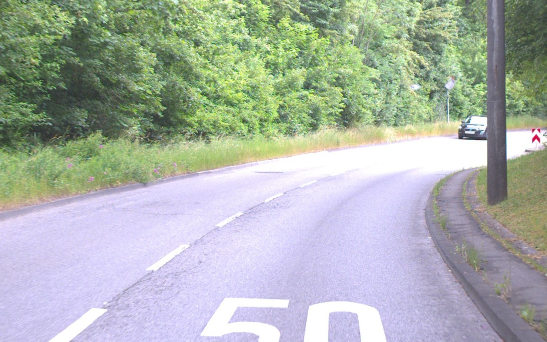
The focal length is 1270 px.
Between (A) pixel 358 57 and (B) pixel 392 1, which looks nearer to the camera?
(A) pixel 358 57

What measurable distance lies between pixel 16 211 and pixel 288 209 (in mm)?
6665

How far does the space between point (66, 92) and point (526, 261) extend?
50.9 ft

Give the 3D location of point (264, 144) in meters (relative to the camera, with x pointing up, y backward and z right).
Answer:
(0.94, -45.61, -0.32)

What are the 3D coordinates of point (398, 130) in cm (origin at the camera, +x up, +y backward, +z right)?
(224, -6970, 685)

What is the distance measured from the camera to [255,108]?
46.5 meters

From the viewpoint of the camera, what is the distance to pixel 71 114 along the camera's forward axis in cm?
3137

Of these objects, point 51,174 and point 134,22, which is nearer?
point 51,174

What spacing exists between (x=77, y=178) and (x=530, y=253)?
36.2ft

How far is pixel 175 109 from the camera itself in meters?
41.8

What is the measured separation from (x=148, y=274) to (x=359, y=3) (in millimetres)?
47286

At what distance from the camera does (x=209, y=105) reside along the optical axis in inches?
1567

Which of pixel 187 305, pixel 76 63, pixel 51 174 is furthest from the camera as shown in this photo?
pixel 76 63

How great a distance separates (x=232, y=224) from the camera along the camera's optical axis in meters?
20.9

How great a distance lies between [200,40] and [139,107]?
3243 millimetres

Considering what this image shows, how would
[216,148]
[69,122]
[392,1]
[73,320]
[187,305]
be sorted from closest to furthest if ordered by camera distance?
1. [73,320]
2. [187,305]
3. [69,122]
4. [216,148]
5. [392,1]

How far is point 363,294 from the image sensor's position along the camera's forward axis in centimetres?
1251

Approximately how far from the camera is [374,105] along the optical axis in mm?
61352

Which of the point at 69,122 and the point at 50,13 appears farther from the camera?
the point at 69,122

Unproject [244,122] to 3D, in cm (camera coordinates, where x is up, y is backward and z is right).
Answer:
(171, -4503, -105)

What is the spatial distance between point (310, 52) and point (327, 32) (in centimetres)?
135

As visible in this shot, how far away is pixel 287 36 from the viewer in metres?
54.3

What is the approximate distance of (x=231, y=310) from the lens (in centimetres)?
1126
